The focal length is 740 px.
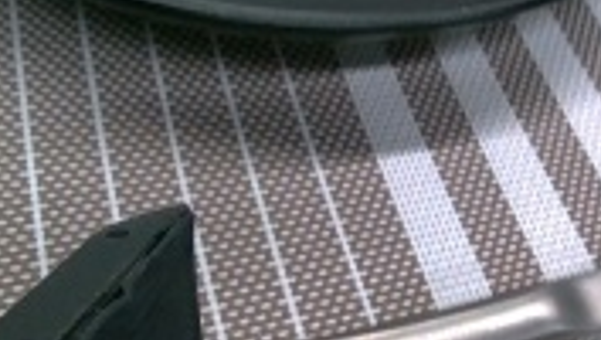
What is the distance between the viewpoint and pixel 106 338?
0.241ft

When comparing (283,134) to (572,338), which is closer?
(572,338)

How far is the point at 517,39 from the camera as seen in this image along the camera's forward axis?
17.1 cm

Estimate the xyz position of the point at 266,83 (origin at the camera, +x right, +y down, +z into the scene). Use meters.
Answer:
(-0.006, -0.018, 0.159)

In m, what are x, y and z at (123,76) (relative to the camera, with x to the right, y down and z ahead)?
(-0.035, -0.019, 0.158)

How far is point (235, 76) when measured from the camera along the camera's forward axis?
15.9 cm

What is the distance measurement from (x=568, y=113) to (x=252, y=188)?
72 mm

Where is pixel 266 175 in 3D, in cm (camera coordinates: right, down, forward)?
(-0.6, 0.1, 14.6)

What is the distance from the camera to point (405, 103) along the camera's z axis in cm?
15.8

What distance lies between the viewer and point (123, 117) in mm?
152

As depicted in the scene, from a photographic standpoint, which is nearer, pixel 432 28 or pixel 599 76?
pixel 432 28

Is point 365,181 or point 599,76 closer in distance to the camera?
point 365,181

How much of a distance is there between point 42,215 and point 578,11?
0.130 meters

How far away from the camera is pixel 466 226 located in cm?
14.1

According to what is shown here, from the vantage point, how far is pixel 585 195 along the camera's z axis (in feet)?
0.480

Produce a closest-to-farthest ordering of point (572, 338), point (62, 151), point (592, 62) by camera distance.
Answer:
point (572, 338)
point (62, 151)
point (592, 62)

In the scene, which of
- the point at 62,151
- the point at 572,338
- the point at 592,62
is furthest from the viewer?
the point at 592,62

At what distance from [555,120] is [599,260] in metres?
0.035

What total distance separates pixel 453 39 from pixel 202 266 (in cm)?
8.0

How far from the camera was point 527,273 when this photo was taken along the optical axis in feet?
0.445

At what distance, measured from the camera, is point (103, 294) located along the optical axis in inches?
2.99

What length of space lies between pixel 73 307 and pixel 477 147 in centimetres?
9.9
